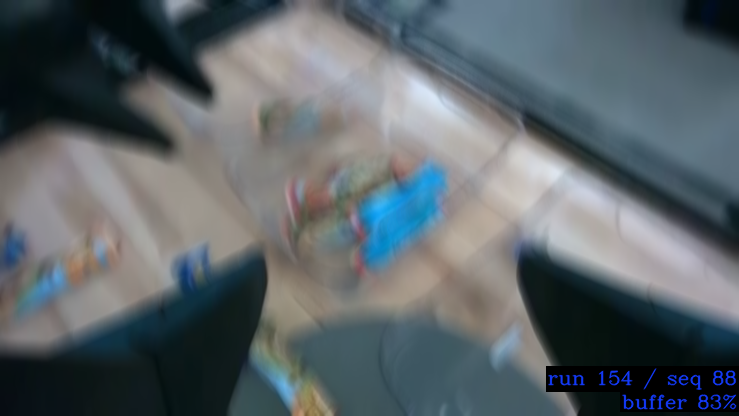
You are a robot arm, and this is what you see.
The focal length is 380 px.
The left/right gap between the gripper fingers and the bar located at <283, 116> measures 122 millimetres left.
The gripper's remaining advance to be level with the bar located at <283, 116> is 409 millimetres.
